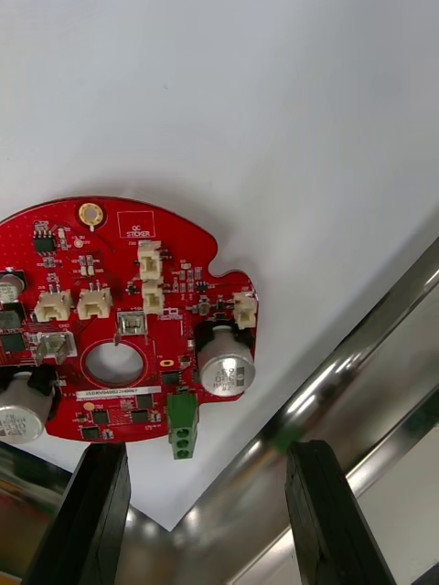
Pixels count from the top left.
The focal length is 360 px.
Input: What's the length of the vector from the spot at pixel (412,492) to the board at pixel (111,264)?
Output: 172 millimeters
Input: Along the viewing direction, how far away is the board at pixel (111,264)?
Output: 99 millimeters
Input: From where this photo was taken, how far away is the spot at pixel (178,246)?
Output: 99 millimeters
